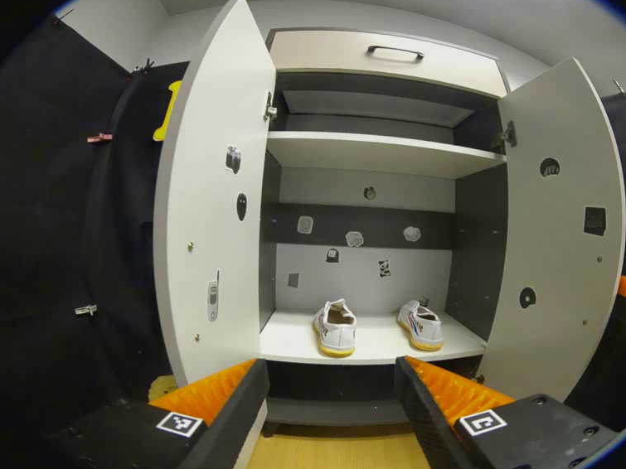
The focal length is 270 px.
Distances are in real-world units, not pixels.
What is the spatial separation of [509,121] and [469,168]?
17.4 centimetres

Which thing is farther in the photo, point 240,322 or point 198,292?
point 240,322

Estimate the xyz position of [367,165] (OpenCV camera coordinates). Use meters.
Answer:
(0.133, -0.194, 0.623)

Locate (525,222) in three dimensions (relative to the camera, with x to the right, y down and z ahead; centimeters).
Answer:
(36.9, -2.5, 35.5)

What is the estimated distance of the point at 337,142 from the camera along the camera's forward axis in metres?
0.465

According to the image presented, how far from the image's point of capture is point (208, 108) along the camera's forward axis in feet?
0.721

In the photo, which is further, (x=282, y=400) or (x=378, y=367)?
(x=378, y=367)

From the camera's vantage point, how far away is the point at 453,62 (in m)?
0.389

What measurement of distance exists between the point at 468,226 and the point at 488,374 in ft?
1.331

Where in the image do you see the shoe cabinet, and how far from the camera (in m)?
(380, 152), 0.506 m

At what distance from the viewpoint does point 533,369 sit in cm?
25.6

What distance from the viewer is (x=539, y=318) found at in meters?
0.284

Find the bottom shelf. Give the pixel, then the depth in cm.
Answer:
[298, 342], 49.9 cm

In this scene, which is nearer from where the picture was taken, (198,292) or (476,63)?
(198,292)

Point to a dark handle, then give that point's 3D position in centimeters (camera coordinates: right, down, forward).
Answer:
(395, 50), at (15.9, -42.8, 39.9)

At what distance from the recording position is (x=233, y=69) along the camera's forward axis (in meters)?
0.249

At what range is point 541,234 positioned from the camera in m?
0.310

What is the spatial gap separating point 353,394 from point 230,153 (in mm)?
635

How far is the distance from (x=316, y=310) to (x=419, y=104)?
2.198ft

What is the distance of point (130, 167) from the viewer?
0.790m
